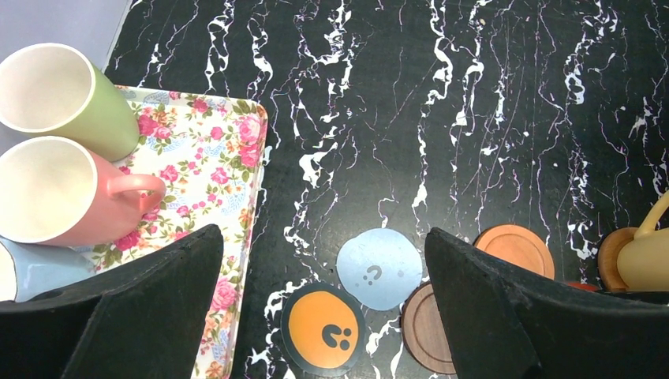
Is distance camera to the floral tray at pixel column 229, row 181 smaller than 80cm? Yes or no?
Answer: Yes.
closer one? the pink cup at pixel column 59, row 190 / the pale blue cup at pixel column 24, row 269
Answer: The pale blue cup.
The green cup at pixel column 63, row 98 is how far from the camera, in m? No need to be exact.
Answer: ~0.32m.
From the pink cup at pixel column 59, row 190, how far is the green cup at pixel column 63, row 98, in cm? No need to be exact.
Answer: ~9cm.
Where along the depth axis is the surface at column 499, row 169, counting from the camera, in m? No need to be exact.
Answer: ~0.39m.
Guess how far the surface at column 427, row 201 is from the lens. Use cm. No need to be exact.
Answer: ~38cm.
